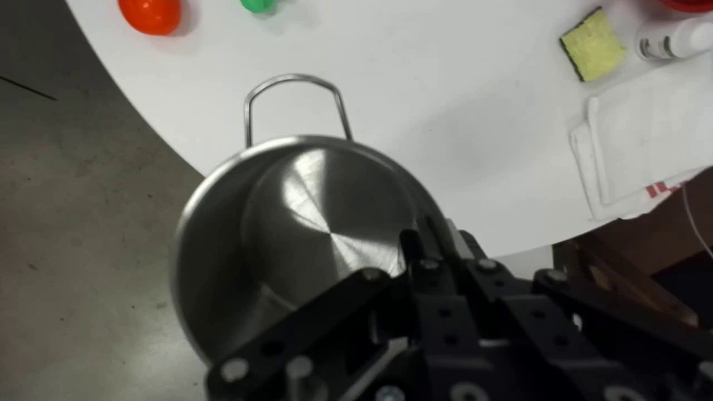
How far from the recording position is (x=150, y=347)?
1.338 m

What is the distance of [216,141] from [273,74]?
10.0 cm

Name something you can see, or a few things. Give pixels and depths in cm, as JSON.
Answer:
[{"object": "small pot", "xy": [333, 195], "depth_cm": 19.2}]

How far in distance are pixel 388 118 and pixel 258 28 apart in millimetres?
170

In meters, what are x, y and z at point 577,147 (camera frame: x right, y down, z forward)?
(0.272, -0.067, 0.505)

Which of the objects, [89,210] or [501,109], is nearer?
[501,109]

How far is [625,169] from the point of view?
0.516m

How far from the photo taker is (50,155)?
3.620 feet

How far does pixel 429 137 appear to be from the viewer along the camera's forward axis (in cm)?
48.9

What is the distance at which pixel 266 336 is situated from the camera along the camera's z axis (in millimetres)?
95

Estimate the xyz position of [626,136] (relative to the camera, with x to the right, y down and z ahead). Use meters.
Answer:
(0.331, -0.080, 0.503)

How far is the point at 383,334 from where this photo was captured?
123 mm

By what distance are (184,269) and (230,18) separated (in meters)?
0.344

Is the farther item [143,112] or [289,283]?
[143,112]

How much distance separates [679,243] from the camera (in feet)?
2.600

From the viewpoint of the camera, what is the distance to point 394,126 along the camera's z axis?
48.0 cm

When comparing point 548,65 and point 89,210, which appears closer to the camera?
point 548,65

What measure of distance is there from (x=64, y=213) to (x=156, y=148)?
328mm
